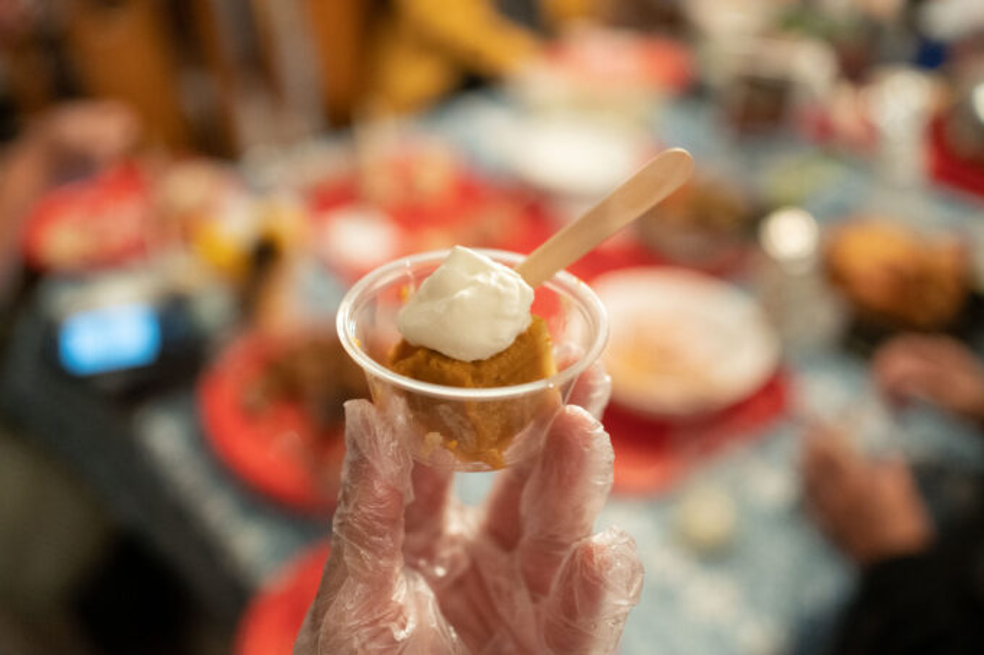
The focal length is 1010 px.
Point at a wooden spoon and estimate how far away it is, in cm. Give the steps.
Position in the image: (608, 216)
Endpoints: (523, 278), (689, 155)
Span in the image = sqrt((689 - 523)**2 + (278 - 155)**2) = 207 px
Real span ~ 4.8 cm
Depth = focal length * real span / span in the image = 1010 * 4.8 / 207 = 23.4 cm
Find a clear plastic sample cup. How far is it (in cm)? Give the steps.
Position in the image: (468, 409)
Endpoints: (343, 346), (575, 380)
Span in the image = sqrt((575 - 343)**2 + (380 - 346)**2) = 234 px
Real span ~ 5.5 cm
Depth = focal length * real span / span in the image = 1010 * 5.5 / 234 = 23.7 cm
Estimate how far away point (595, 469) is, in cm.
23.9
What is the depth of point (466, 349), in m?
0.228
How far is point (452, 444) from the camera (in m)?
0.232
